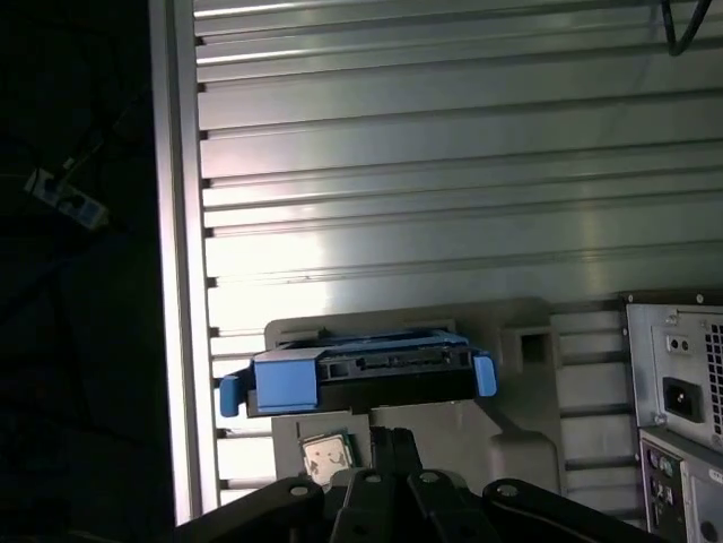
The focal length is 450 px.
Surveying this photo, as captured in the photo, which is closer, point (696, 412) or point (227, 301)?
point (696, 412)

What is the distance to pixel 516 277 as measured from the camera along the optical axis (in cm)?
34.5

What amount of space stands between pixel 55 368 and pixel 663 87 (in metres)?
1.36

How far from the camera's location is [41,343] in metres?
1.15

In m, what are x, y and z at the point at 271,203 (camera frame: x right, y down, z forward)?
(-0.071, -0.059, 0.355)

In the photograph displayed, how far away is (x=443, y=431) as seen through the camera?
33.7 centimetres

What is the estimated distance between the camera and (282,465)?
1.109ft

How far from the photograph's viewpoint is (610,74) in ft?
1.15

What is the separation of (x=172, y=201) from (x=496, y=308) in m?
0.27

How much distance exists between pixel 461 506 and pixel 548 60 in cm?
36.1

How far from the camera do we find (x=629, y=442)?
1.104 feet

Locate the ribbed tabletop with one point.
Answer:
(452, 170)

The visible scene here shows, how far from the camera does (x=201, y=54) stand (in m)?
0.36

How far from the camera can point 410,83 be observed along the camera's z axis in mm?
355

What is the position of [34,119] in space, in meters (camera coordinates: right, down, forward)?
(-0.875, -0.424, 1.182)

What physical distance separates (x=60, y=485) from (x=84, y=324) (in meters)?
0.43

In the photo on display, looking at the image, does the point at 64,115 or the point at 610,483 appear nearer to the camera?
the point at 610,483

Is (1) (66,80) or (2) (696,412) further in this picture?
(1) (66,80)
